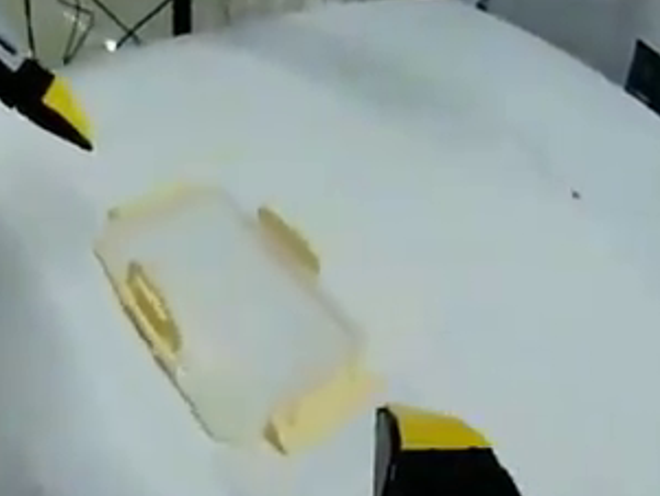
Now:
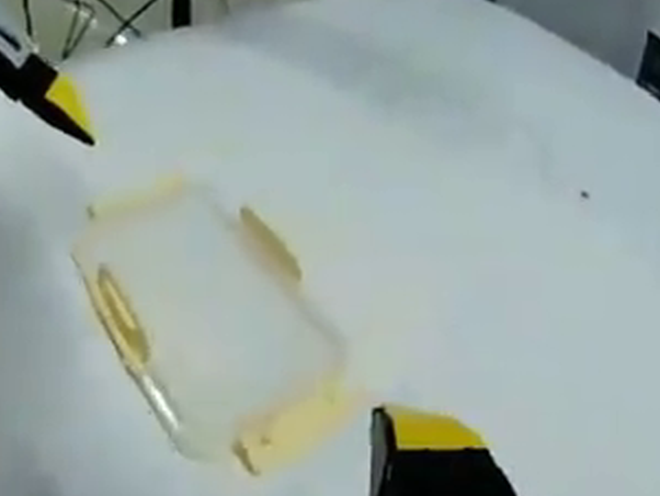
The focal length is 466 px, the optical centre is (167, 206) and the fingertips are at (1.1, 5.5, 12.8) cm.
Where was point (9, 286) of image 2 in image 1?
[5, 299]
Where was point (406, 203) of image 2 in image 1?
[411, 204]
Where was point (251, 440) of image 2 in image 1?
[280, 421]
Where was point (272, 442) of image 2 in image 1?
[297, 424]
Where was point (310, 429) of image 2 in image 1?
[331, 411]
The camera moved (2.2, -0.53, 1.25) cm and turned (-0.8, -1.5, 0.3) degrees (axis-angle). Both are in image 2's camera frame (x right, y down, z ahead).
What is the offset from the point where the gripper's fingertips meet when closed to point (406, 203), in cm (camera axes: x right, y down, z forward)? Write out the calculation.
In image 1: (411, 204)
Lens distortion: too large to triangulate
Depth by eye ~ 32.1 cm
Right of the camera ~ 18.2 cm
Down from the camera ~ -0.2 cm
From the fingertips = (right, down, depth) - fingertips = (18.2, -0.2, 32.1) - (1.1, 5.5, 12.8) = (17.1, -5.7, 19.3) cm
Between the fingers? no
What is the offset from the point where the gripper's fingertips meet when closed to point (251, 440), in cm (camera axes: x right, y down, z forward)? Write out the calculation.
In image 1: (280, 421)
Lens distortion: too large to triangulate
Depth by eye ~ 19.6 cm
Right of the camera ~ 3.9 cm
Down from the camera ~ 11.0 cm
From the fingertips = (right, down, depth) - fingertips = (3.9, 11.0, 19.6) - (1.1, 5.5, 12.8) = (2.8, 5.5, 6.8) cm
Between the fingers? no
